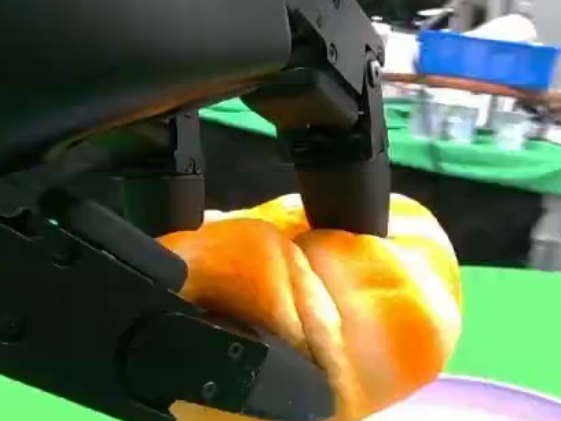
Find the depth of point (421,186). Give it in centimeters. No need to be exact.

83 cm.

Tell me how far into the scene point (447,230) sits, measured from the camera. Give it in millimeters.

852 mm.

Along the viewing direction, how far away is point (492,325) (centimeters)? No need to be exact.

40 cm.

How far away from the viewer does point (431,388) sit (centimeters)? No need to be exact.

26 cm.

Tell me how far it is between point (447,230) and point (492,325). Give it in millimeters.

463 mm.

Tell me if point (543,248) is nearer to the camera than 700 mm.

No.

